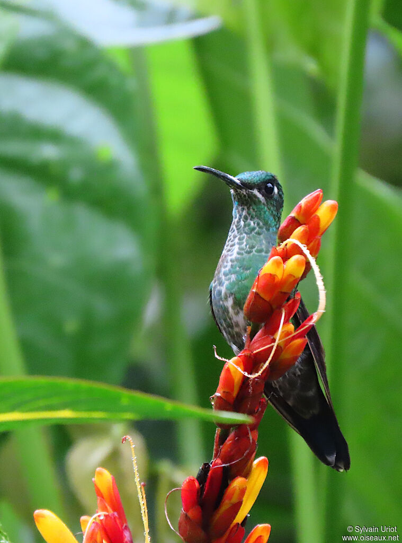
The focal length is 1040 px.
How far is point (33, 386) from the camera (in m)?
0.25
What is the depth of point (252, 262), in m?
0.33
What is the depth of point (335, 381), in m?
0.40
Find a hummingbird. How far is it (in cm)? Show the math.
Position in the image: (233, 322)
Endpoints: (214, 168), (337, 470)
Size in pixels = sqrt((337 - 214)**2 + (470 - 168)**2) = 326 px
Real size ~ 10.3 cm
Distance = focal length * real size / size in pixels = 1040 * 10.3 / 326 = 32.9 cm
